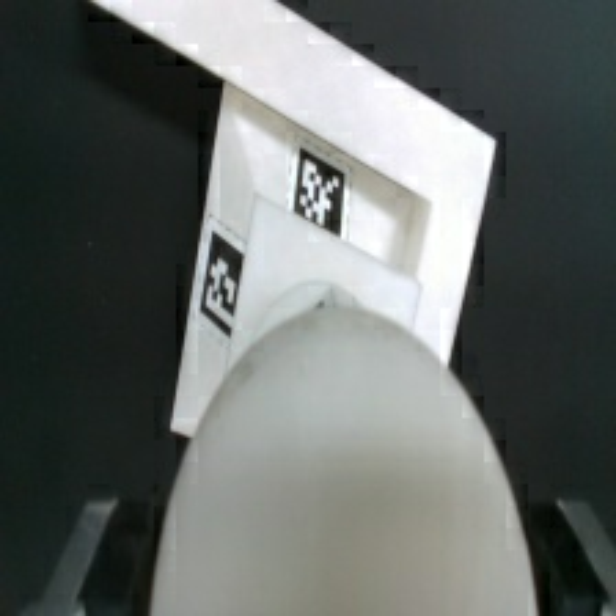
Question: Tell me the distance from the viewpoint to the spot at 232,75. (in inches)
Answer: I'd say 6.4 in.

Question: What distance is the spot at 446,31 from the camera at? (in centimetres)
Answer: Estimated at 19.5 cm.

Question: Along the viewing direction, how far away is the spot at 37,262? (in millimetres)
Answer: About 193 mm from the camera.

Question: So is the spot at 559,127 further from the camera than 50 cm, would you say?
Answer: No.

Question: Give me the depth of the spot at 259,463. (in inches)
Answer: 2.4 in from the camera.

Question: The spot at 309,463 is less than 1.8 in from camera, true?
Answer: No.

